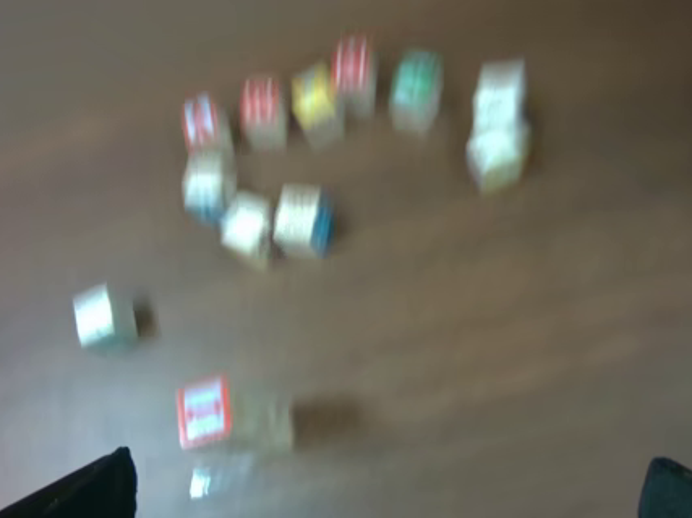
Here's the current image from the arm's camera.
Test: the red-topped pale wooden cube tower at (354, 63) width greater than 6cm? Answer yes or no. no
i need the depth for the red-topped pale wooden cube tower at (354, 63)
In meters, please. 0.423m.
